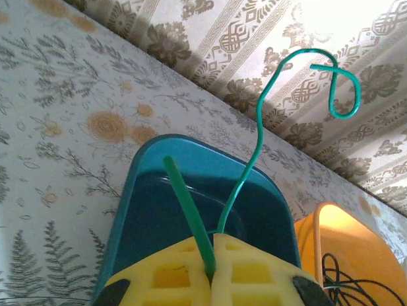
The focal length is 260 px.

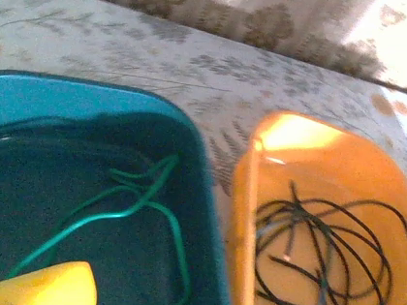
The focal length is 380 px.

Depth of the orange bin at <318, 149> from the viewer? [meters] ~0.346 m
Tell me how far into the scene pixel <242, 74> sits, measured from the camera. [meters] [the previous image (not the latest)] ~0.396 m
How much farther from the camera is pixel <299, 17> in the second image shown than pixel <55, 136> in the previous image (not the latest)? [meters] 0.214 m
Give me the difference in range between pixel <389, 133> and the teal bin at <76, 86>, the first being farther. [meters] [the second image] ~0.216 m
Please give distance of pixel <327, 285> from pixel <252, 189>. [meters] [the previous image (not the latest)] ~0.158 m
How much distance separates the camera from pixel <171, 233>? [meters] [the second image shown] ~0.284 m
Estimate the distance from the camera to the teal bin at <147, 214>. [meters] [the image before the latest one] ~0.237 m
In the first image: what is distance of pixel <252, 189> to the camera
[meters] ~0.269 m
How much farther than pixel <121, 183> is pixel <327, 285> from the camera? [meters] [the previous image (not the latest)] ~0.058 m
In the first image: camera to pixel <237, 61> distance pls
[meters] ~0.381 m
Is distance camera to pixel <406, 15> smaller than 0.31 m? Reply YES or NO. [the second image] NO
